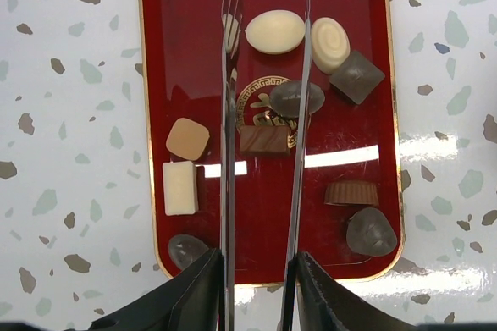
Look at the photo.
does the gripper's pointing line pass within 0.91in of the cream swirl @ [329, 46]
Answer yes or no. Answer: No.
On which side, left or right, of the fingers is the red tray @ [204, 82]? Answer: Left.
Along the approach direction, how far is the dark dome @ [371, 230] past the fingertips? Answer: Around 1.9in.
What distance along the pointing axis separates the jaws from the chocolate @ [264, 140]? Answer: Around 3.9in.
The white cube @ [181, 186], relative to the gripper: left side or right side? Answer: Left.
If the jaws kept going straight ahead, would they pass within 1.6in of the dark dome @ [371, 230]? Answer yes or no. Answer: No.
